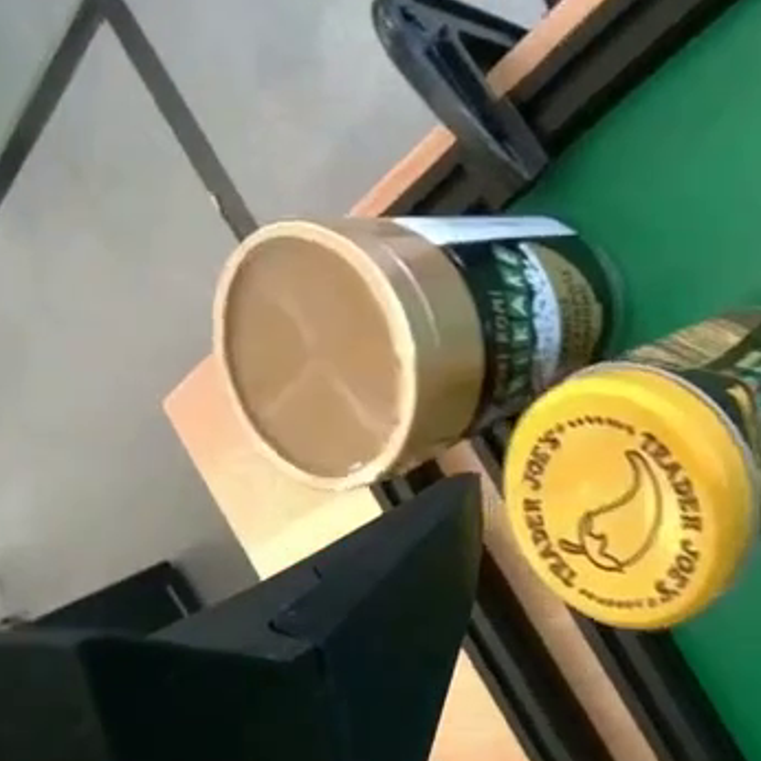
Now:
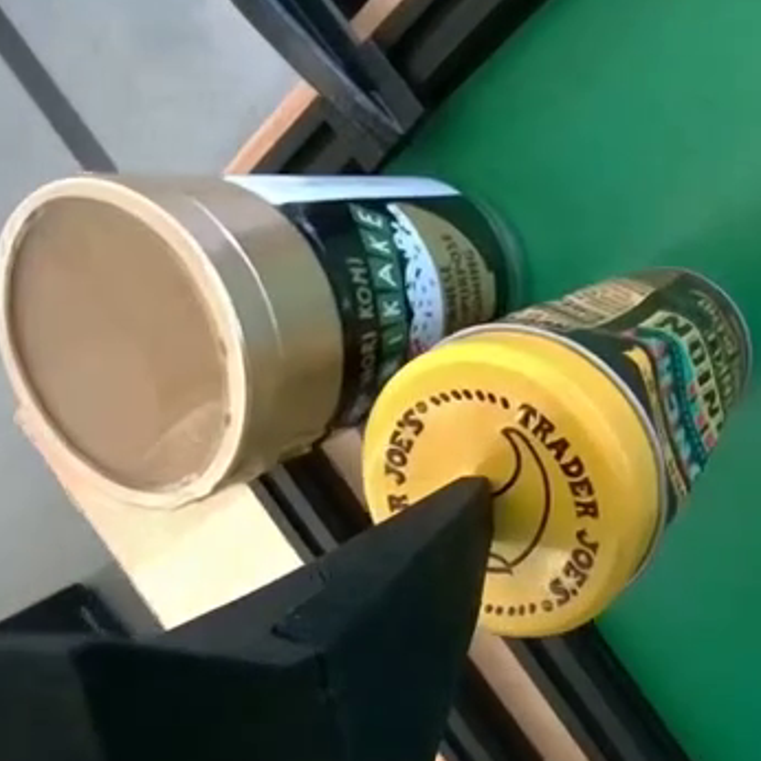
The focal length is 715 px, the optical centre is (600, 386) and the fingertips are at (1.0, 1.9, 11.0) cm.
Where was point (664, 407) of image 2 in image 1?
[760, 438]
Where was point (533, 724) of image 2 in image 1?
[604, 718]
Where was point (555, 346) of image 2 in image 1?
[670, 384]
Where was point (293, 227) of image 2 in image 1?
[451, 265]
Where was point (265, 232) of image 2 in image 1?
[432, 269]
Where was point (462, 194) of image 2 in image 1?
[578, 234]
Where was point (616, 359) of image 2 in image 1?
[721, 396]
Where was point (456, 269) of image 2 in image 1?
[572, 301]
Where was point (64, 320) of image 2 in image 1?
[278, 332]
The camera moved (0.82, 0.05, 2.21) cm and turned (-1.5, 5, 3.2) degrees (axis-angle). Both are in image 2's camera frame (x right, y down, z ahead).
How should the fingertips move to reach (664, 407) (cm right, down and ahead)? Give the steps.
Match in image 1: (760, 438)
Lens distortion: small
Without the rotation = (760, 438) rotated by (1.5, -5, -3.2) degrees = (697, 411)
Disparity in x = 697 - 664 = 33 px
Pixels from centre = 697 - 600 = 97 px
Depth = (focal length * move right - pixels from centre * move ahead) / disparity = (715 * 0.82 - 97 * 2.21) / 33 = (586.3 - 214.37) / 33 = 371.93 / 33 = 11.3 cm
Right of the camera = (x - centre x) * depth / focal length = (664 - 600) * 11.3 / 715 = 1.0 cm
Down from the camera = (y - centre y) * depth / focal length = (407 - 386) * 11.3 / 715 = 0.3 cm
From the fingertips = (right, down, depth) - fingertips = (1.0, 0.3, 11.3) - (1.0, 1.9, 11.0) = (0.0, -1.6, 0.3) cm
Between the fingers? maybe
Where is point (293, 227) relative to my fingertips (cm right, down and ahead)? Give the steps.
Match in image 1: (451, 265)
Lens distortion: small
Without the rotation = (451, 265) rotated by (1.5, -5, -3.2) degrees = (376, 253)
Disparity in x = 376 - 293 = 83 px
Pixels from centre = 376 - 600 = -224 px
Depth = (focal length * move right - pixels from centre * move ahead) / disparity = (715 * 0.82 - (-224) * 2.21) / 83 = (586.3 - (-495.04)) / 83 = 1081.34 / 83 = 13.0 cm
Right of the camera = (x - centre x) * depth / focal length = (293 - 600) * 13.0 / 715 = -5.6 cm
Down from the camera = (y - centre y) * depth / focal length = (227 - 386) * 13.0 / 715 = -2.9 cm
From the fingertips = (right, down, depth) - fingertips = (-5.6, -2.9, 13.0) - (1.0, 1.9, 11.0) = (-6.6, -4.8, 2.0) cm
Between the fingers? no
